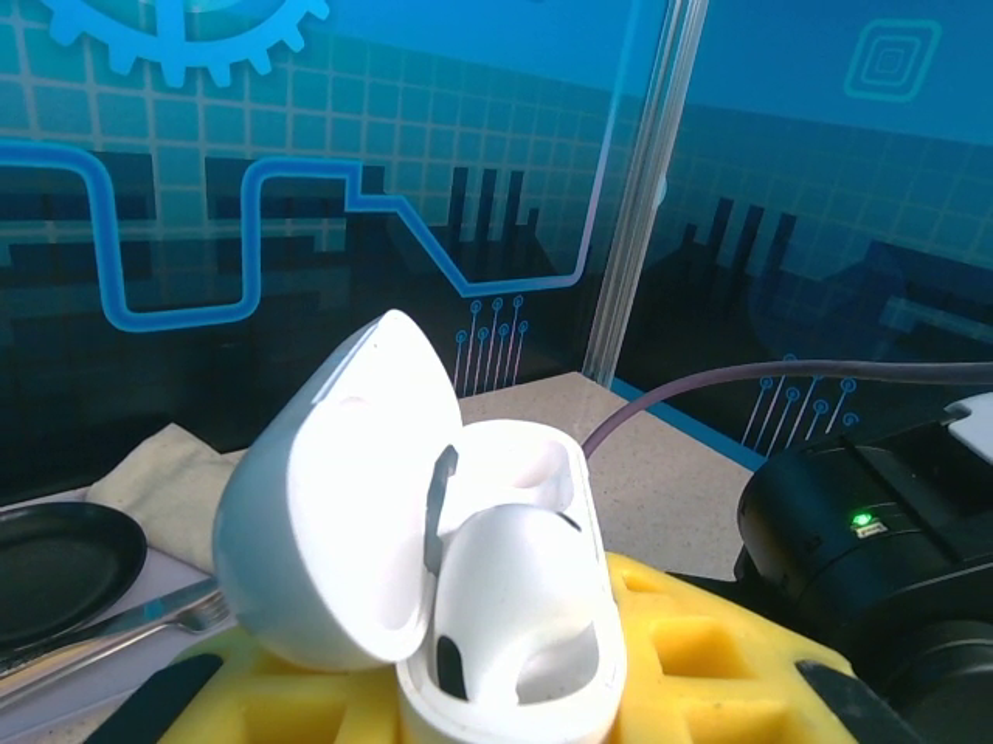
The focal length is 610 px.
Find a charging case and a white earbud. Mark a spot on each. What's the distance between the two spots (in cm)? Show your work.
Charging case: pixel (321, 543), depth: about 4.4 cm
White earbud: pixel (518, 582), depth: about 5.1 cm
Gap across the image: about 1.6 cm
Depth gap = 5.1 - 4.4 = 0.7 cm
Straight-line distance = sqrt(gap across the image^2 + depth gap^2) = sqrt(1.6^2 + 0.7^2) = 1.7 cm
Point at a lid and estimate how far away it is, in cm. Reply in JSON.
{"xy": [377, 427], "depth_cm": 6.4}
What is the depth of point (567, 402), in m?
0.848
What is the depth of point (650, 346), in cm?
91.7
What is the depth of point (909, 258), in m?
0.645
